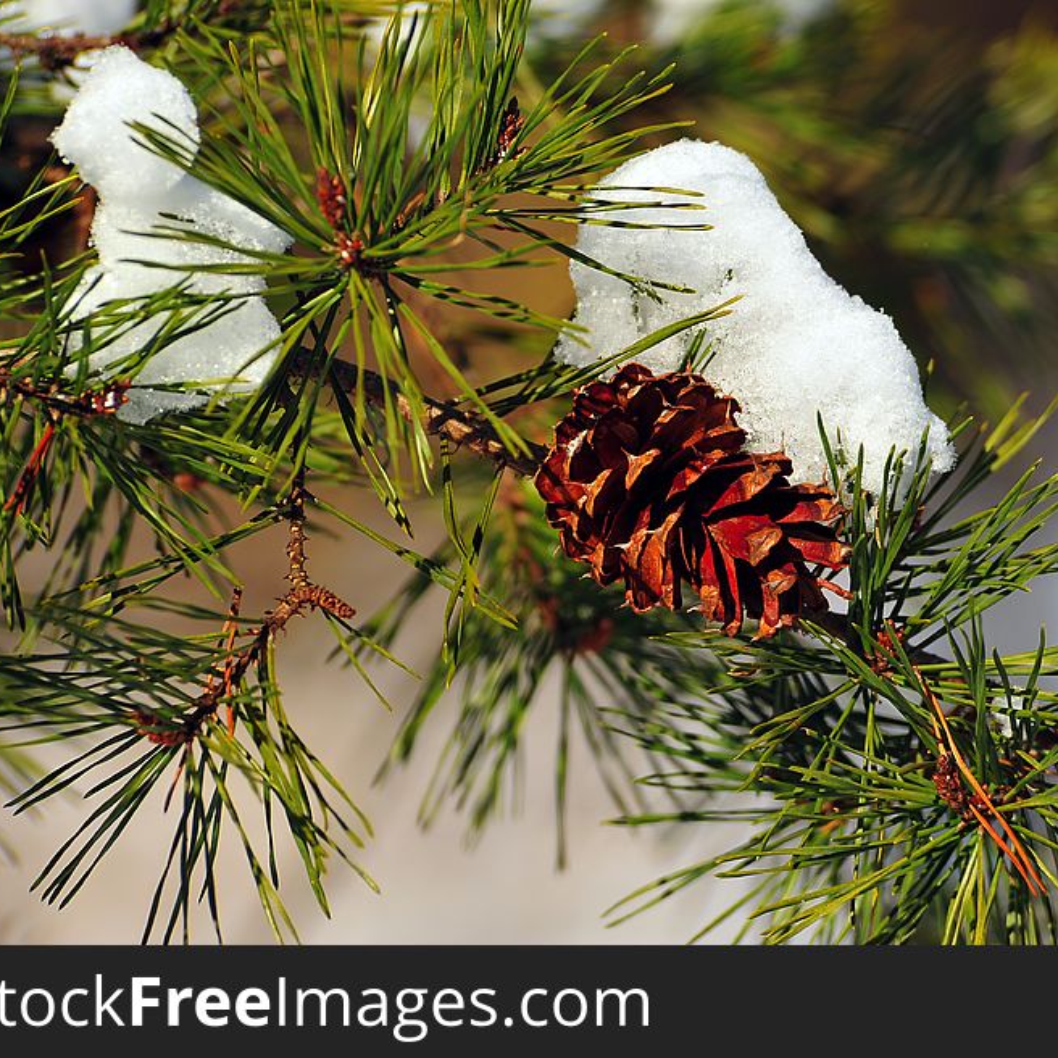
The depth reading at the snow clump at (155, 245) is 276 mm.
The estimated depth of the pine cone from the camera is 279 mm.
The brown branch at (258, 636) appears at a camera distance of 276 mm.
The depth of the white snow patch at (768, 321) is 288 mm.
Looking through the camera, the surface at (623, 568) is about 280 mm away.
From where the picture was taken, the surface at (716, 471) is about 279 mm away.
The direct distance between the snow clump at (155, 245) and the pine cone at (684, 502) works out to 97 mm.
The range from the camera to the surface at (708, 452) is 278 mm.
